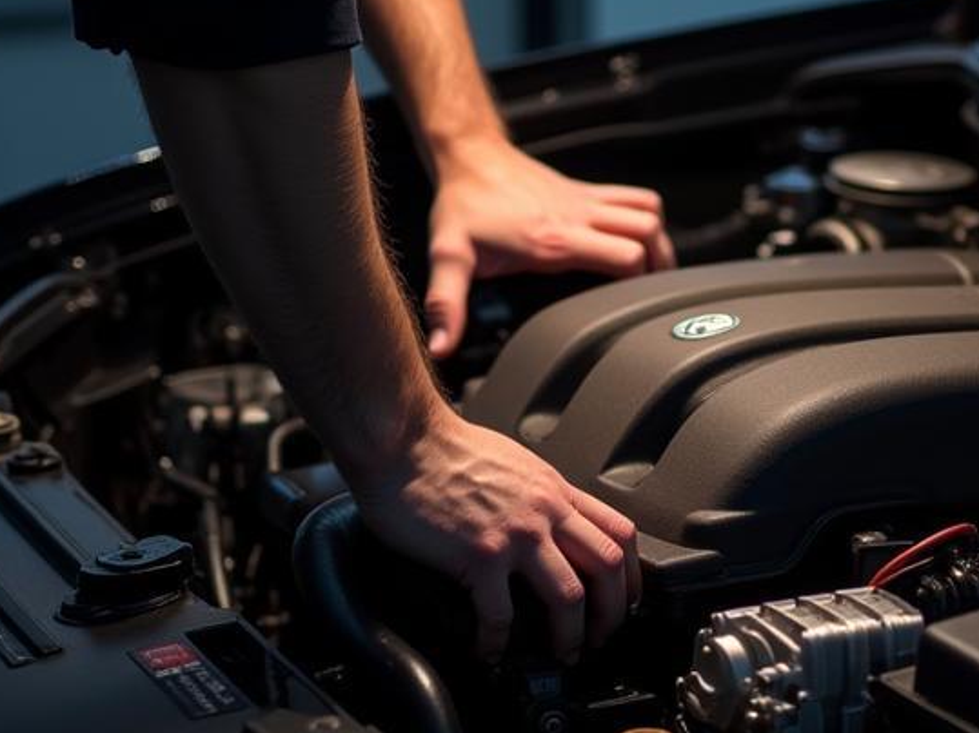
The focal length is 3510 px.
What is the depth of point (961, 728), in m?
1.757
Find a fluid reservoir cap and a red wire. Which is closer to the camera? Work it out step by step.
Fluid reservoir cap: at (901, 178), depth ≈ 253.6 cm
Red wire: at (919, 552), depth ≈ 199.2 cm
Comparison: 199.2 < 253.6
Answer: red wire
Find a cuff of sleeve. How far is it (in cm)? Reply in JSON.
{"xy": [227, 9], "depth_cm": 183.3}
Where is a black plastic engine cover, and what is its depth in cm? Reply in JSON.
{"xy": [861, 400], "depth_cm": 202.0}
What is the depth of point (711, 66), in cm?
283.5
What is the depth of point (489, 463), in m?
1.977
